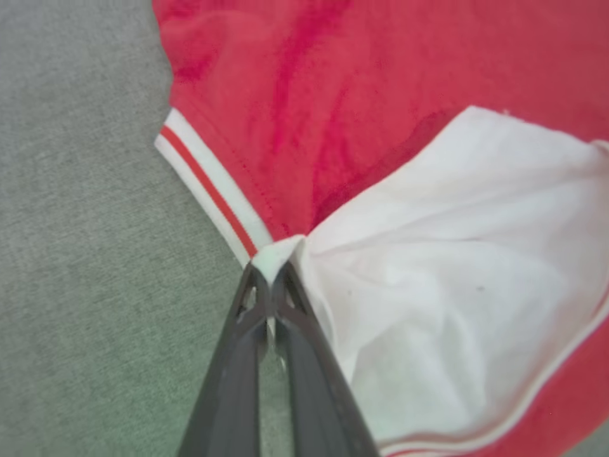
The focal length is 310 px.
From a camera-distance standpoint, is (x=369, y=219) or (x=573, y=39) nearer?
(x=369, y=219)

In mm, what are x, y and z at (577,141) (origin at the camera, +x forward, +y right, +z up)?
(135, 114, 37)

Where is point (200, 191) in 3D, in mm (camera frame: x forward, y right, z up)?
(114, -39, 14)

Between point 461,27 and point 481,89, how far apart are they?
3.1 cm

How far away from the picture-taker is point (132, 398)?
106mm

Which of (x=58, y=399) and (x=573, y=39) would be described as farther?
(x=573, y=39)

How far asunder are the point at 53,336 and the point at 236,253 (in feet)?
0.246

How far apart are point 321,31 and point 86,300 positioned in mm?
144

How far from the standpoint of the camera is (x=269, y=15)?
0.412ft

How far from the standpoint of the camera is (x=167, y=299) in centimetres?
11.3

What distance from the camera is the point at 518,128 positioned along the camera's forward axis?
134mm

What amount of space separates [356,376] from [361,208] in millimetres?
60

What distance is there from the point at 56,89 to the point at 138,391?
13.0 cm

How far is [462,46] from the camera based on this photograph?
14.1cm

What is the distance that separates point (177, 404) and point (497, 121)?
16.7 cm

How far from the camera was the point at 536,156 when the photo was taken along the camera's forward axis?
132mm

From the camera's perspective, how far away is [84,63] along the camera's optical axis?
12.3 cm

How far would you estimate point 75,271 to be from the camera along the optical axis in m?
0.110

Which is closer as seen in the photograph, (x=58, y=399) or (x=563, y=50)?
(x=58, y=399)

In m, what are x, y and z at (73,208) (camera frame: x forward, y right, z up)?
(0.113, -0.091, 0.008)

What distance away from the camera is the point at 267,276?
0.090 m
